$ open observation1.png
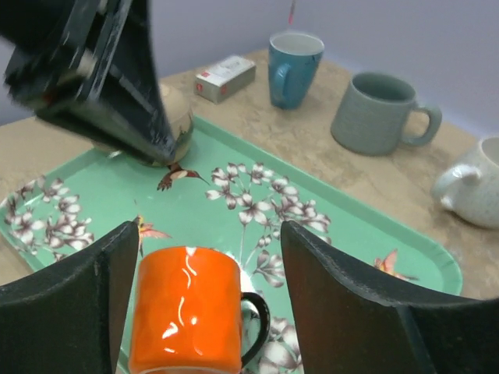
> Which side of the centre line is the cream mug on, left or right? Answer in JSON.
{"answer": "right"}
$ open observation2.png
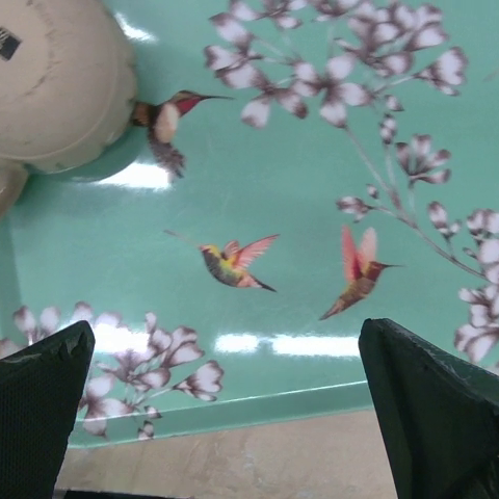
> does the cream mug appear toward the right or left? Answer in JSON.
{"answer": "left"}
